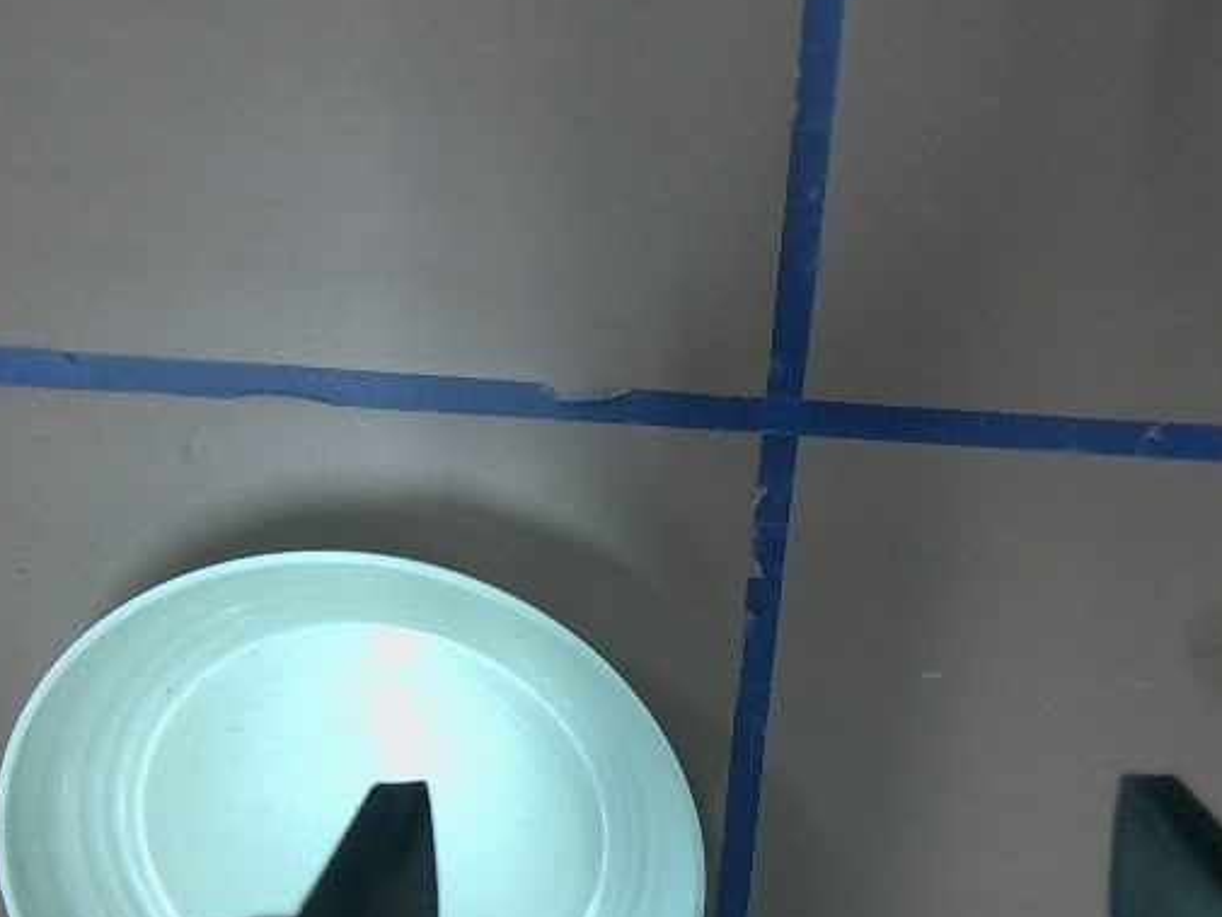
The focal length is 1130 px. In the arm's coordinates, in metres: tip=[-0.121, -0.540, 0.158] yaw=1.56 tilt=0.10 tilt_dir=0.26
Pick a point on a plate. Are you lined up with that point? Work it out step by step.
Plate: pixel (194, 758)
Spot straight below the gripper: (729, 512)
Offset right in the picture ≈ -0.153 m
Offset up in the picture ≈ -0.069 m
Picture right, in the arm's axes = (cos(yaw), sin(yaw)) = (cos(1.56), sin(1.56)) = (0.011, 1.000)
Picture up, in the arm's axes = (-sin(yaw), cos(yaw)) = (-1.000, 0.011)
Move = offset right * picture right + offset up * picture up = -0.153 * (0.011, 1.000) + (-0.069) * (-1.000, 0.011) = (0.067, -0.154) m
Target = tip + move = (-0.121, -0.540) + (0.067, -0.154) = (-0.054, -0.694) m
Distance to move = sqrt(0.067^2 + (-0.154)^2) = 0.168 m
Lined up (within 0.02 m)? 0.168 >= 0.02, so no
